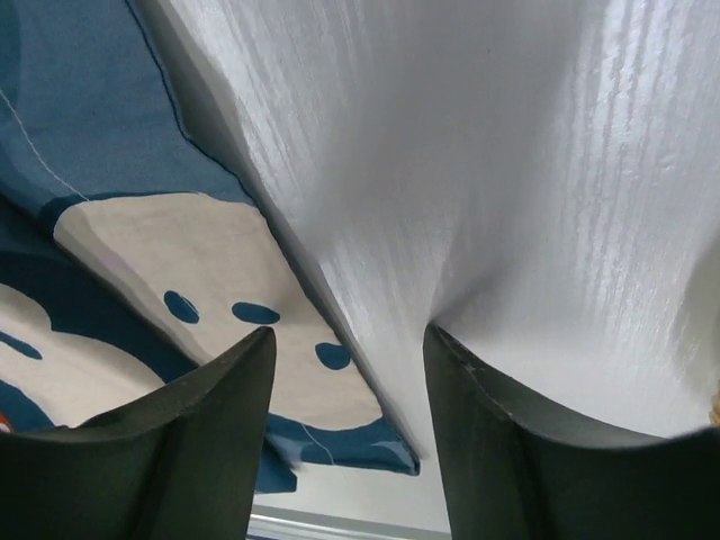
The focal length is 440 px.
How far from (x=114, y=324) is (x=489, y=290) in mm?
141

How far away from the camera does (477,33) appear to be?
0.077m

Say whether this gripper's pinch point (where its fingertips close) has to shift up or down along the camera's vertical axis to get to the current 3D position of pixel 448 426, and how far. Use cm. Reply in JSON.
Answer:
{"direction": "down", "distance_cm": 1.9}

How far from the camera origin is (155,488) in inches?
2.37

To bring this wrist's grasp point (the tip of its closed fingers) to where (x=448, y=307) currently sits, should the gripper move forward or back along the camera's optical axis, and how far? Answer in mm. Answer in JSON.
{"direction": "back", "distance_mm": 18}

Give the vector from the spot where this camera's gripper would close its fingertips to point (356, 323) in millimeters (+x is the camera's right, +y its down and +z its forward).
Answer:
(2, -4, -4)

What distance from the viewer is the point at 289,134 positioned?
0.326ft

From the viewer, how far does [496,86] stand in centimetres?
8.3

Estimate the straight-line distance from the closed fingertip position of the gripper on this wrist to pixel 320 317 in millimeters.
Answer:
11

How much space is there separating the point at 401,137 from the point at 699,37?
0.174 ft

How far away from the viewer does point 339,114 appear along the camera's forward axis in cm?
9.3

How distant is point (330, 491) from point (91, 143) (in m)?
0.248

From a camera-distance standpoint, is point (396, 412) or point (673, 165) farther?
point (396, 412)

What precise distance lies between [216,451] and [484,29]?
93 mm

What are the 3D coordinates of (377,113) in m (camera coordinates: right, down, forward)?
(0.004, -0.034, 0.092)

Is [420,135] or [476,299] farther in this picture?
[476,299]

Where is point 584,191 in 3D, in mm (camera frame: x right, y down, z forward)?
(49, -18, 95)

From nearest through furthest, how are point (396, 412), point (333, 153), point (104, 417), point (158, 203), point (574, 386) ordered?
point (104, 417) < point (333, 153) < point (158, 203) < point (574, 386) < point (396, 412)

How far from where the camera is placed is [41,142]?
0.379ft

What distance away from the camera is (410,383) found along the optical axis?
16.5 centimetres

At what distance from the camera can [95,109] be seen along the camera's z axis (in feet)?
0.343

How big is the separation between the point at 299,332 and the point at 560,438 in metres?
0.106

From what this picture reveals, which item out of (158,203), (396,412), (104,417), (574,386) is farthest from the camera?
(396,412)

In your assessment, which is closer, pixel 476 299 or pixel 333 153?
pixel 333 153

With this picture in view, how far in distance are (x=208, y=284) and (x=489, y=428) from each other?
0.335ft

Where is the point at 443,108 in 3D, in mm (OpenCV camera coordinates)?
(17, -33, 88)

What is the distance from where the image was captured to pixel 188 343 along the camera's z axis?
17.7cm
